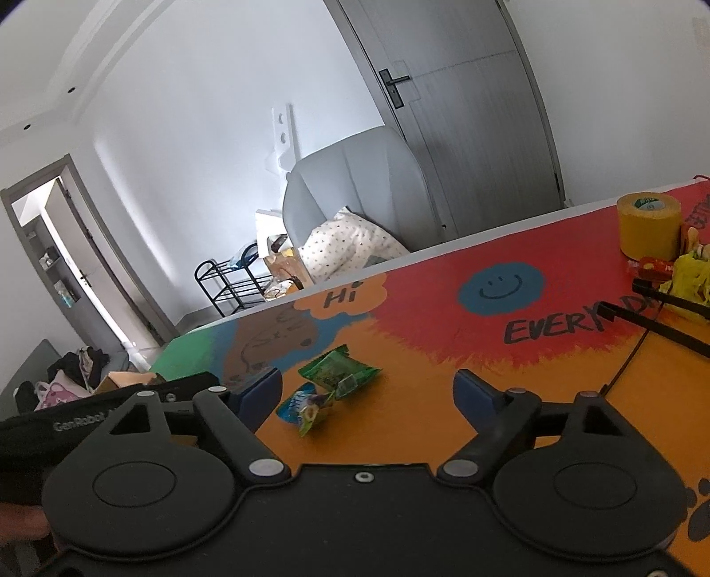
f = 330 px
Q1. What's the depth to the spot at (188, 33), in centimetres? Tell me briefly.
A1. From the viewpoint of this photo, the spot at (188, 33) is 140 cm away.

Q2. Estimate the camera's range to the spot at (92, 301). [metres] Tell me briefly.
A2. The camera is separated from the spot at (92, 301) by 2.85 m.

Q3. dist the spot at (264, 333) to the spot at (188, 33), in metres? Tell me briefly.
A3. The distance of the spot at (264, 333) from the spot at (188, 33) is about 2.19 m.

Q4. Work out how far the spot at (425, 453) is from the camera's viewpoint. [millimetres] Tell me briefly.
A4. The range from the camera to the spot at (425, 453) is 215 mm.

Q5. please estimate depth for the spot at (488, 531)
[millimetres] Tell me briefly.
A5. The spot at (488, 531) appears at a camera distance of 39 mm.

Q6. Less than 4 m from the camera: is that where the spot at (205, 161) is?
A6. Yes

